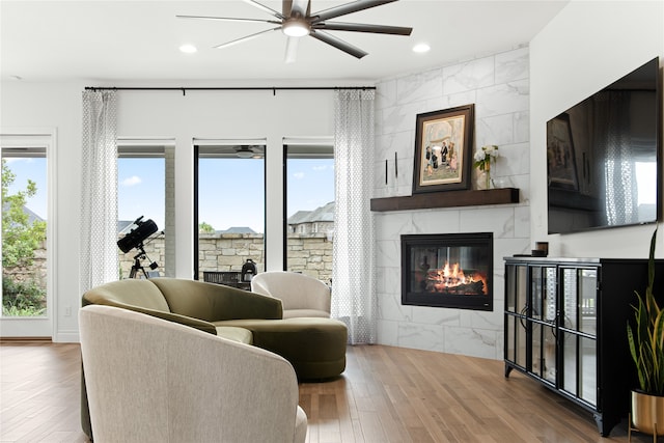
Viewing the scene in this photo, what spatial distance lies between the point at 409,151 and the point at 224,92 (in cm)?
218

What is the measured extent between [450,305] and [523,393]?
5.93 feet

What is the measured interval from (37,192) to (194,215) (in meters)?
1.83

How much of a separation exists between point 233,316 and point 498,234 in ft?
8.39

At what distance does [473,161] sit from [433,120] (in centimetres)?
65

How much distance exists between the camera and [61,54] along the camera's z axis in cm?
552

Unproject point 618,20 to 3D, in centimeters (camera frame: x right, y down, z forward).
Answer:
(178, -125, 356)

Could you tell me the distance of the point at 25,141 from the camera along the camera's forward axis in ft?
21.3

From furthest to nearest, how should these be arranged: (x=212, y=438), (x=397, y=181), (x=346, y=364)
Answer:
(x=397, y=181) > (x=346, y=364) > (x=212, y=438)

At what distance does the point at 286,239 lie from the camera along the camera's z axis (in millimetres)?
6512

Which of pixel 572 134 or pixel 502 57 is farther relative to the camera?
pixel 502 57

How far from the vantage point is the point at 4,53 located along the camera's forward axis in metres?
5.52

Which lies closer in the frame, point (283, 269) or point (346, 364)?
point (346, 364)

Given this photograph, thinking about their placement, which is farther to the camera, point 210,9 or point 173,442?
point 210,9

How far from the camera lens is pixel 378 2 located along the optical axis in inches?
134

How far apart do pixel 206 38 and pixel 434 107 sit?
2.35 metres

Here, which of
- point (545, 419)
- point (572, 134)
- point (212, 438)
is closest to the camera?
point (212, 438)

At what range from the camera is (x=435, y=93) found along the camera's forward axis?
19.4 ft

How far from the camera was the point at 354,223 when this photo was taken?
6.23 meters

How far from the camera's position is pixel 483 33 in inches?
197

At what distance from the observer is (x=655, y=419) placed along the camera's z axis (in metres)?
2.74

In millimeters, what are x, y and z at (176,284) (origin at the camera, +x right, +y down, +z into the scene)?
(-1201, 490, 4449)

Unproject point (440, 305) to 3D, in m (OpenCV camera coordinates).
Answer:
(1.09, 0.85, 5.80)
